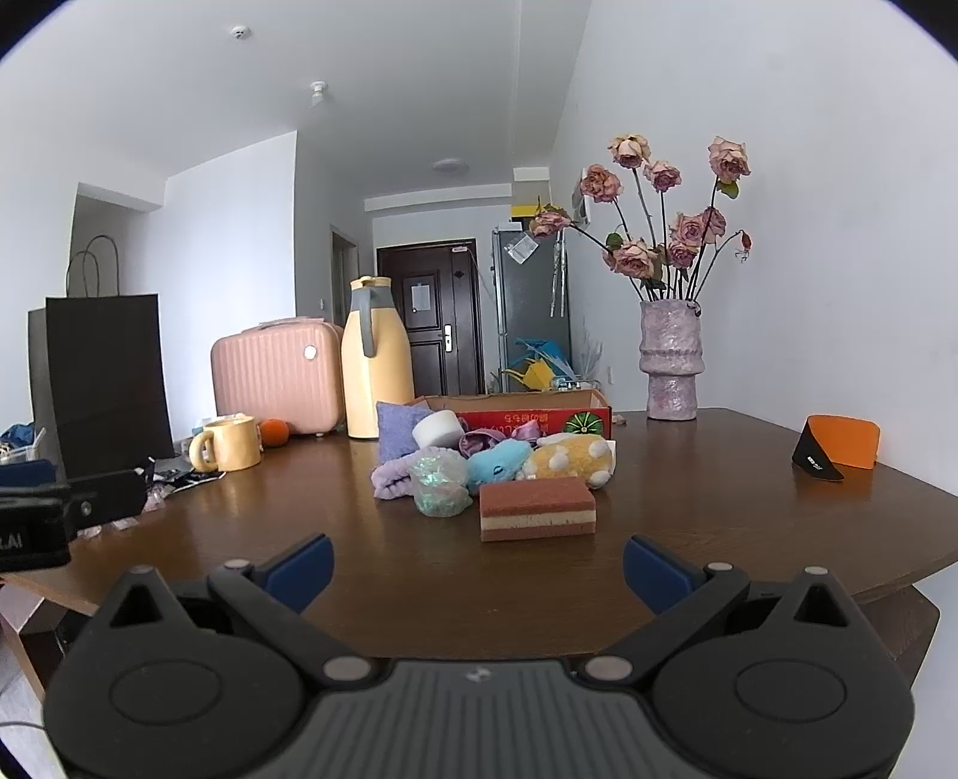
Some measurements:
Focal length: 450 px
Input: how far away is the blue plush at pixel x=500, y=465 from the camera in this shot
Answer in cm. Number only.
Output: 47.6
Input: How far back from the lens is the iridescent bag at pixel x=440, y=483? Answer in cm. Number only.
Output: 42.7
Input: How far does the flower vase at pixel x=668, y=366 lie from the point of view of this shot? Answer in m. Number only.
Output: 0.811
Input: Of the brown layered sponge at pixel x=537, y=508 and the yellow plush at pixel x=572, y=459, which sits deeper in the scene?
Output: yellow plush
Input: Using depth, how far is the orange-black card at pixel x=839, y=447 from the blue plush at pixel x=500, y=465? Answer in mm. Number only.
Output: 461
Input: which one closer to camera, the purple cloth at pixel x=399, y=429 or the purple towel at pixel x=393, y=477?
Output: purple towel
